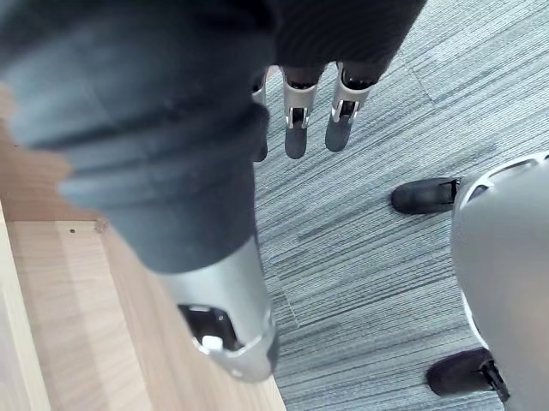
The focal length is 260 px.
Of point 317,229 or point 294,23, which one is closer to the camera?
point 294,23

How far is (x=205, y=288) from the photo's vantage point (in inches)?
2.53

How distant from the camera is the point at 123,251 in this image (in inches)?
29.93

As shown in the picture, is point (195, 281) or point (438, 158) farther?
point (438, 158)

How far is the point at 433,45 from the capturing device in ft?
1.71

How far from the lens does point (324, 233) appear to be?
603mm

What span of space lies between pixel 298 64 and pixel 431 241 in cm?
55.3

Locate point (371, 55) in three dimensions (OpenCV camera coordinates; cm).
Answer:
(3.3, -5.1, 8.2)

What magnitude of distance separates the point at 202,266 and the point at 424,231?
22.52 inches

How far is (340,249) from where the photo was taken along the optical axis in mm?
588

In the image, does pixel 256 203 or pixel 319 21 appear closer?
pixel 319 21

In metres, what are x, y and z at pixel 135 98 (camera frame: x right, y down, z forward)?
(-0.022, -0.020, 0.044)

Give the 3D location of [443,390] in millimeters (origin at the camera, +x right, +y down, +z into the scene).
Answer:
(341, 339, 497)

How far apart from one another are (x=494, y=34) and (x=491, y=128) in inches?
7.10

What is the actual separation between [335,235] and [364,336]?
228 millimetres

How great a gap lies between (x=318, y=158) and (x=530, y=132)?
38.9 centimetres

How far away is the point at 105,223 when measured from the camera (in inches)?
31.12

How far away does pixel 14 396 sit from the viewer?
277mm

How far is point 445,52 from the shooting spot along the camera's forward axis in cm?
51.3

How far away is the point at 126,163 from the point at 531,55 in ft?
2.35

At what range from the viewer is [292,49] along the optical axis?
0.07m

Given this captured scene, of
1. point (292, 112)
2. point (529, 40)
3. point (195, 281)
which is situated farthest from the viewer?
point (529, 40)

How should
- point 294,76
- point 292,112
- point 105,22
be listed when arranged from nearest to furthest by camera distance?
point 105,22 < point 294,76 < point 292,112
